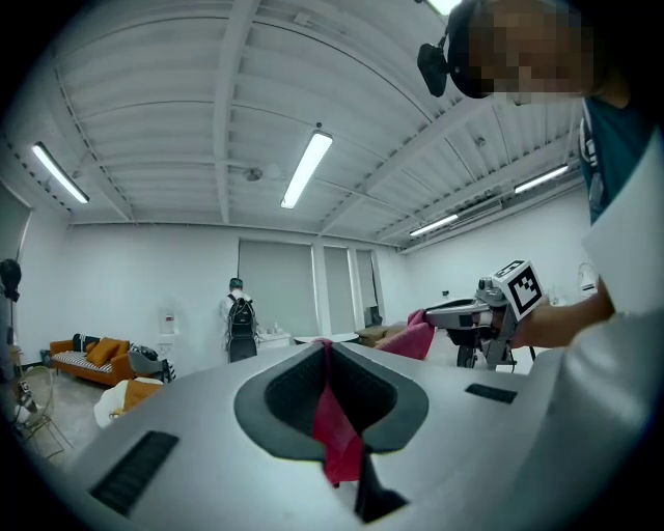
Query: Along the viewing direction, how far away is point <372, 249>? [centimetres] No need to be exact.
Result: Estimated at 466 cm.
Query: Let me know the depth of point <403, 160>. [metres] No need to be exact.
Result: 1.60 m from the camera.
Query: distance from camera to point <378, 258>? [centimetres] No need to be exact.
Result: Roughly 464 cm from the viewpoint.
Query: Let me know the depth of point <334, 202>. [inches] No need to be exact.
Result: Somewhere near 110 in.
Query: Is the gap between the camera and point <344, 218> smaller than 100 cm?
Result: Nope.
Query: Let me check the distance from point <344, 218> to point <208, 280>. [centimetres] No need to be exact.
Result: About 301 cm, straight-line.
